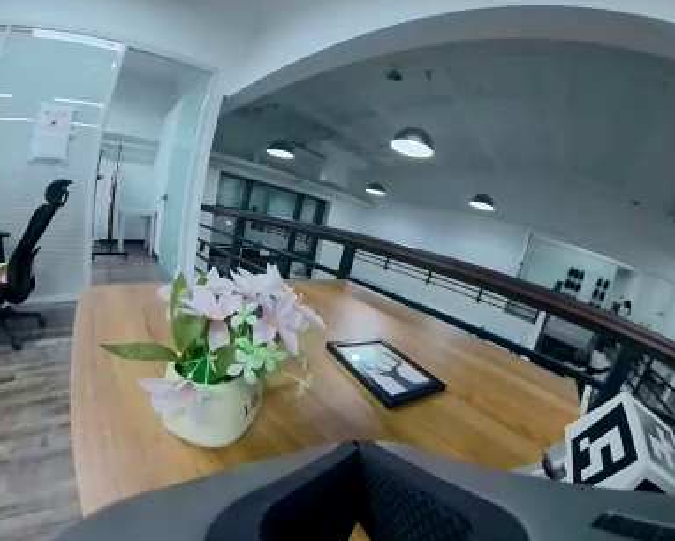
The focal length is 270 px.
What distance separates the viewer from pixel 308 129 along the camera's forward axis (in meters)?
5.398

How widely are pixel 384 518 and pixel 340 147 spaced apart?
6.249 m

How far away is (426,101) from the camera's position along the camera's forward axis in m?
3.472

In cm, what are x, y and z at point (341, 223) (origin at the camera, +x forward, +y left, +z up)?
(605.6, -9.5, 106.1)

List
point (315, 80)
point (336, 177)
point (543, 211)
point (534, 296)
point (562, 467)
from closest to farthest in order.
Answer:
point (562, 467) → point (534, 296) → point (315, 80) → point (543, 211) → point (336, 177)

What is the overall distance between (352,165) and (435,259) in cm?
523.9

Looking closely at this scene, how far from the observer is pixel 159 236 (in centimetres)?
333.8

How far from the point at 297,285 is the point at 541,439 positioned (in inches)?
33.23

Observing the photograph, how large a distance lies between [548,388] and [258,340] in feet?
2.435

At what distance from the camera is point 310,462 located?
0.077 meters

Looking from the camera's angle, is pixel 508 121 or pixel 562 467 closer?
pixel 562 467

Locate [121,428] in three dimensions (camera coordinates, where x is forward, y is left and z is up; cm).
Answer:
(21.8, 24.6, -16.4)

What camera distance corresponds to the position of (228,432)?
24.1 cm

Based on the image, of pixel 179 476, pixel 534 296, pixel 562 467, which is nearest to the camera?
pixel 562 467

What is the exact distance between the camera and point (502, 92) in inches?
105.55

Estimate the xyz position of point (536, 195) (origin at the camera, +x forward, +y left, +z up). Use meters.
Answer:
(4.245, -3.632, 1.530)

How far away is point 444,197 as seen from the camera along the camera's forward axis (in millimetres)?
5189

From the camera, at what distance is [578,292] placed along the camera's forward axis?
4337mm

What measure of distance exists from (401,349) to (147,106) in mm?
5393

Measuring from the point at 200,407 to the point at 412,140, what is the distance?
3.265m

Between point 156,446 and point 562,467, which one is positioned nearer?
point 562,467

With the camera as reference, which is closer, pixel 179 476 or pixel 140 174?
pixel 179 476

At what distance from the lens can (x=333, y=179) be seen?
576.4cm
